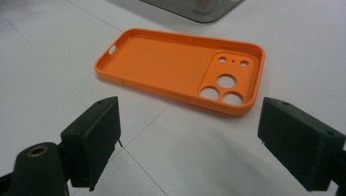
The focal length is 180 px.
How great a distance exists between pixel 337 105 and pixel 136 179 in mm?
158

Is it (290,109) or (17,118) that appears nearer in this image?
(290,109)

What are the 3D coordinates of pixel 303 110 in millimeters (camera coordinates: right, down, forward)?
(101, 10, 135)

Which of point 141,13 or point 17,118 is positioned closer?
point 17,118

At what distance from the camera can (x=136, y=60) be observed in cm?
19.0

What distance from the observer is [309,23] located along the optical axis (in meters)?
0.194

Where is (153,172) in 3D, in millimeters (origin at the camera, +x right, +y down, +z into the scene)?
(-13, 51, 122)

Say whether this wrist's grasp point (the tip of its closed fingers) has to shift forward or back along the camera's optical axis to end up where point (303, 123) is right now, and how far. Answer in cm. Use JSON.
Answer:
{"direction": "back", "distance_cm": 4.5}

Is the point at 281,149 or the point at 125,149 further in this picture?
the point at 125,149

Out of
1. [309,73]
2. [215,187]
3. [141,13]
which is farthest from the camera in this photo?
[141,13]

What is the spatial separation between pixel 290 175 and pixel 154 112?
0.104 meters

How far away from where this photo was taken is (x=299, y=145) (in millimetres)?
69

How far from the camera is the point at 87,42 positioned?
22.2 centimetres

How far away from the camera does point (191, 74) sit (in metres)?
0.169

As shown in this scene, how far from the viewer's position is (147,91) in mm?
162

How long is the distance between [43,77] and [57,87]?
0.029 metres

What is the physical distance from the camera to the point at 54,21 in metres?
0.265

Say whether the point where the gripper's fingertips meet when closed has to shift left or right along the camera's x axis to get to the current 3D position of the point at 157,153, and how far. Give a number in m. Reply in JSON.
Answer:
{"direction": "left", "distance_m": 0.020}

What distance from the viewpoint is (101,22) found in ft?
0.809

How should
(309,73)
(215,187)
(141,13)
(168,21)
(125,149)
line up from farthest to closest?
(141,13) > (168,21) > (309,73) > (125,149) > (215,187)

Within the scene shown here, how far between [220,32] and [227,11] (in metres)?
0.041

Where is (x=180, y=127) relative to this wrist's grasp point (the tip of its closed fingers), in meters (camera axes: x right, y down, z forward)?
(-0.003, 0.017, 0.027)

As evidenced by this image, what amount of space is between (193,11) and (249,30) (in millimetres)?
73

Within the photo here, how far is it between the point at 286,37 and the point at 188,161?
0.164 metres

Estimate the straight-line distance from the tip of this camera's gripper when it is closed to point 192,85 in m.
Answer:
0.052

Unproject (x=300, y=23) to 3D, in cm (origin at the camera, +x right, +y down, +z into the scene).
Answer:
(14.3, -8.3, 19.6)

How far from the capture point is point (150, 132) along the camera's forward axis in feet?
0.458
